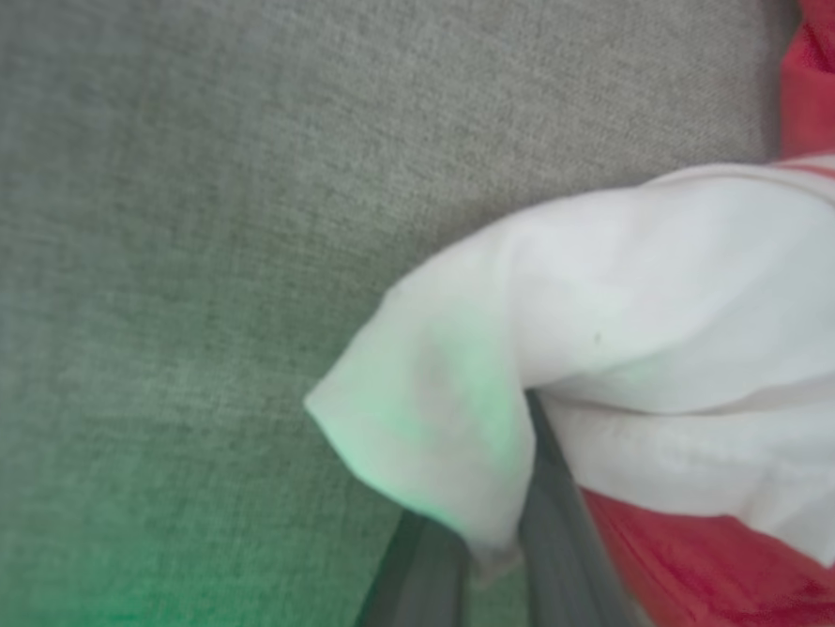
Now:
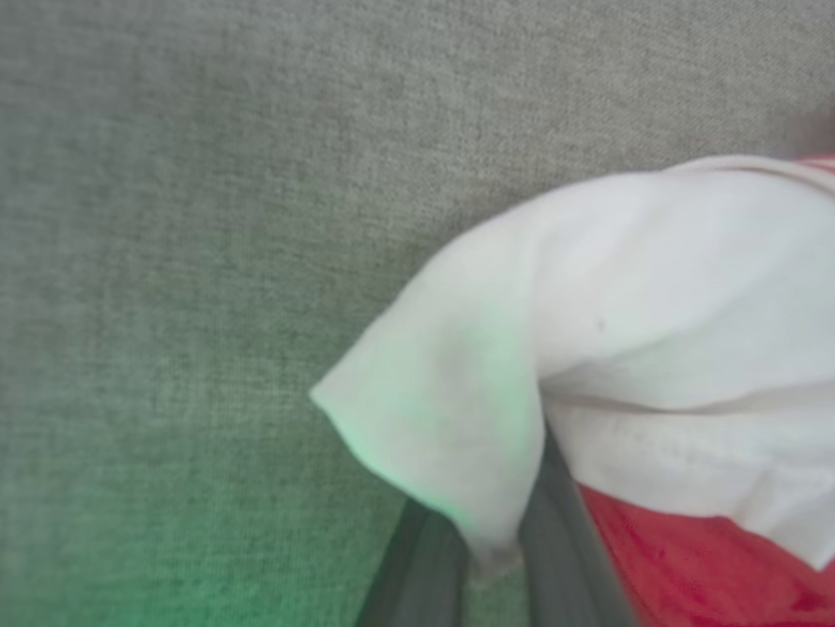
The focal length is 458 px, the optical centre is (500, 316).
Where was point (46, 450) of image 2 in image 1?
[50, 261]
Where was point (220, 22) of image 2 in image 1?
out of view
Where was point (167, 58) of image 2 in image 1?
out of view
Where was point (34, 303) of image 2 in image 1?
[62, 99]
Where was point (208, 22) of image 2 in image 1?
out of view
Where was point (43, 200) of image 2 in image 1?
out of view
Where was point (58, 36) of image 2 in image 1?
out of view
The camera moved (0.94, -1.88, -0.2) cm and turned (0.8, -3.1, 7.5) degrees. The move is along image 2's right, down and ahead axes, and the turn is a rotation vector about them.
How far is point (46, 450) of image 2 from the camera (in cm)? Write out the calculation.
In image 1: (50, 261)
Lens distortion: too large to triangulate
Depth by eye ≈ 6.5 cm
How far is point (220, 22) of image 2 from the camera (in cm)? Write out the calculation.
In image 1: out of view, so can't triangulate
Depth by eye ≈ 7.0 cm
